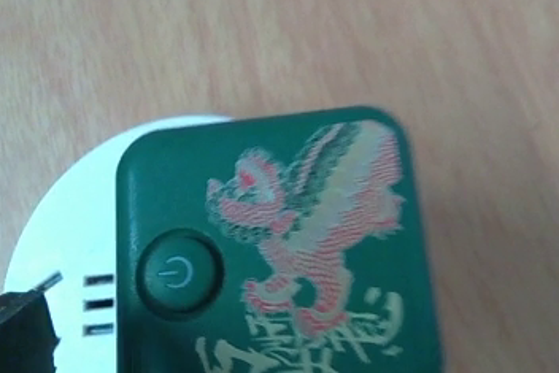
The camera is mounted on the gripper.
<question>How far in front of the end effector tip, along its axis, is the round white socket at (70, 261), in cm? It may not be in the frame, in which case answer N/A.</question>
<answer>About 6.2 cm, forward only.</answer>
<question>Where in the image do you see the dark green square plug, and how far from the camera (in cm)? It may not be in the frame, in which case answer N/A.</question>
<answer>(278, 273), 10.8 cm</answer>
